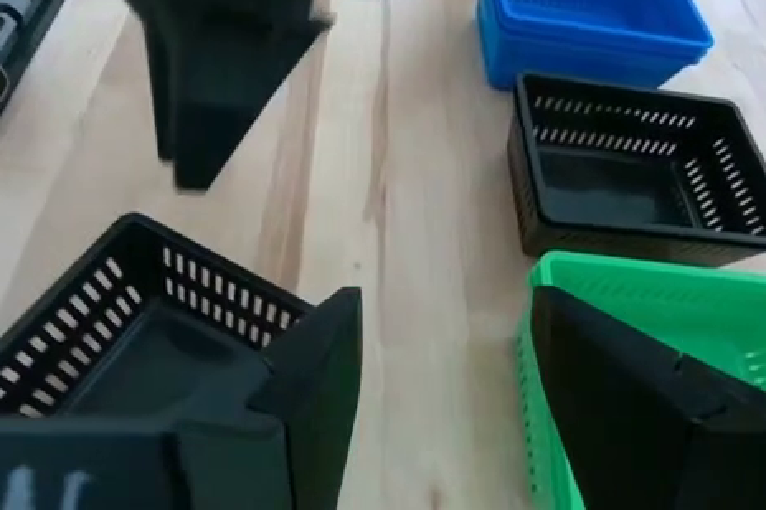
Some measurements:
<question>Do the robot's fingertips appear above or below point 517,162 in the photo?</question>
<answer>below</answer>
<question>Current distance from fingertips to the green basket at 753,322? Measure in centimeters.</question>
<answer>25 centimeters</answer>
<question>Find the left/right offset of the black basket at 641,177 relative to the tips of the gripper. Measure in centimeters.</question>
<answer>right 16 centimeters</answer>
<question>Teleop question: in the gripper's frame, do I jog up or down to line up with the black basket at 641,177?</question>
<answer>down</answer>
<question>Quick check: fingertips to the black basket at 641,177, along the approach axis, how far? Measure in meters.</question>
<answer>0.26 meters</answer>
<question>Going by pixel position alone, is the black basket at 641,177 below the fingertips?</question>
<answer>no</answer>
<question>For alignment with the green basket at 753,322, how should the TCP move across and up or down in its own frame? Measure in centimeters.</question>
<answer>right 18 centimeters, down 9 centimeters</answer>
